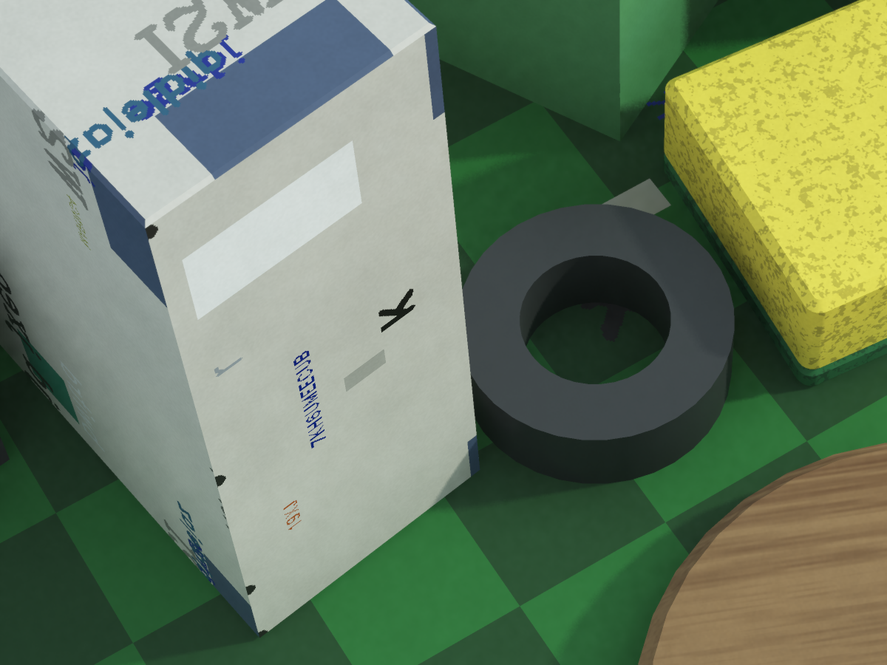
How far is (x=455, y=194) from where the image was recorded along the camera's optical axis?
1.964 feet

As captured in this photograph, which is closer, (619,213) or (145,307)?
(145,307)

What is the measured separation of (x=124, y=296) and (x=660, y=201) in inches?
6.93

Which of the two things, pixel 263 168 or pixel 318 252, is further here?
pixel 318 252

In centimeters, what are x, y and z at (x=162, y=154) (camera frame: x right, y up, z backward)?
(-4.5, 2.8, -42.0)

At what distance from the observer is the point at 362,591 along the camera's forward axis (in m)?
0.548

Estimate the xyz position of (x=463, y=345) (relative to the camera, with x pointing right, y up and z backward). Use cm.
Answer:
(0.4, -0.3, -51.6)

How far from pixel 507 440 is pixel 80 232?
135 millimetres

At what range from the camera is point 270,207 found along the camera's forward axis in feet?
1.424

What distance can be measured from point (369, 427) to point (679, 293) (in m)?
0.084

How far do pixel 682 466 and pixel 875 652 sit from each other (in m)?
0.063

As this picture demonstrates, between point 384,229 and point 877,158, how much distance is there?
0.140m

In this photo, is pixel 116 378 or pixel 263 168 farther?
pixel 116 378

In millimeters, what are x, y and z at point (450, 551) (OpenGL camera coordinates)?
(1, -46, -552)

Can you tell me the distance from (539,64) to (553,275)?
5.7 centimetres

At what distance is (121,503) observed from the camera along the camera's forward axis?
1.844ft

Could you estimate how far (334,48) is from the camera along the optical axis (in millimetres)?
429

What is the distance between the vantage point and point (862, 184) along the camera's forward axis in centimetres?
55.4

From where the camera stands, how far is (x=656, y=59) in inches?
23.65

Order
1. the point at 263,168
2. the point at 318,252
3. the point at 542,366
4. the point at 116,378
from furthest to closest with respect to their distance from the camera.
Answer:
the point at 542,366
the point at 116,378
the point at 318,252
the point at 263,168

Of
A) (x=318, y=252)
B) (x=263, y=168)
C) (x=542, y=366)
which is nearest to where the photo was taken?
(x=263, y=168)

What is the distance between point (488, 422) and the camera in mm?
559

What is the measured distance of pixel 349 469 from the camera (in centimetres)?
51.8
